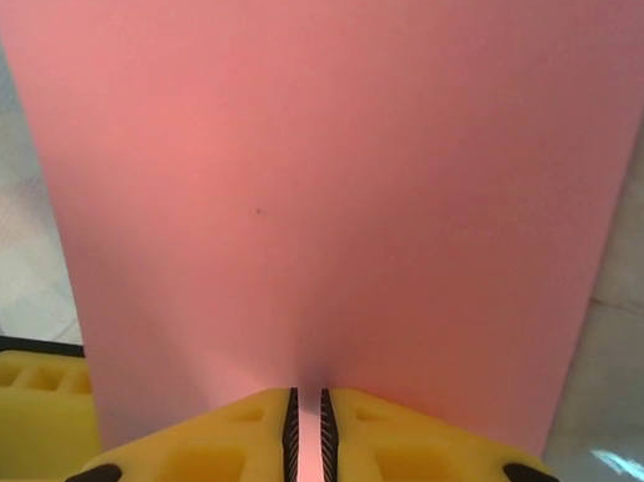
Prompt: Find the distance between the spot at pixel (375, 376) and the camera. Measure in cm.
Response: It's about 8.4 centimeters away.

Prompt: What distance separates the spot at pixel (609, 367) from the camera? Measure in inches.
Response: 2.7 inches, roughly.

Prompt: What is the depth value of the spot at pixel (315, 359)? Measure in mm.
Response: Its depth is about 86 millimeters.

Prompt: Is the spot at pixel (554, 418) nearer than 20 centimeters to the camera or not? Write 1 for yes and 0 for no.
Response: 1

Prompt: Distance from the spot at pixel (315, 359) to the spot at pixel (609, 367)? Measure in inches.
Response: The distance is about 1.7 inches.

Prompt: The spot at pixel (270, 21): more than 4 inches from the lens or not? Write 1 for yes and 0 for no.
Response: 0

